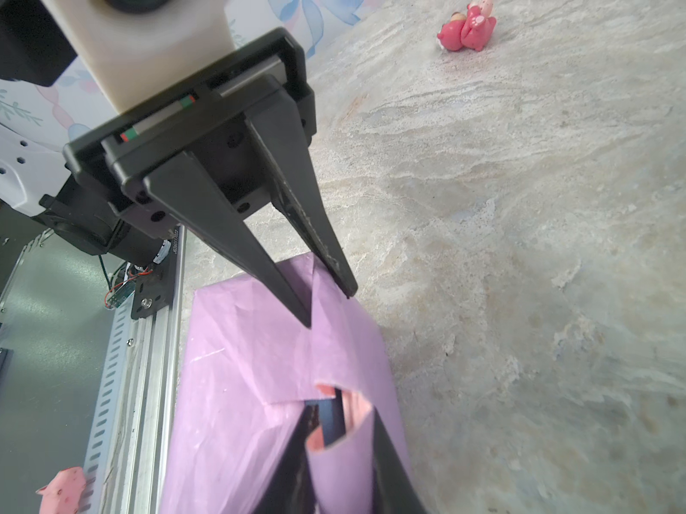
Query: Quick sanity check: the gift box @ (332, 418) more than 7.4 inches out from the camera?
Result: No
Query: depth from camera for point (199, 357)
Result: About 5.2 inches
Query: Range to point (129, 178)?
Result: About 4.0 inches
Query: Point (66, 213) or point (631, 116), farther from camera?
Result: Point (66, 213)
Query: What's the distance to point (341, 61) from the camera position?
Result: About 18.3 inches
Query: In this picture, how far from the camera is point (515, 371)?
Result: About 7.7 inches
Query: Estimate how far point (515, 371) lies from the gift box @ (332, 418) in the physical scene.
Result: About 6.4 inches
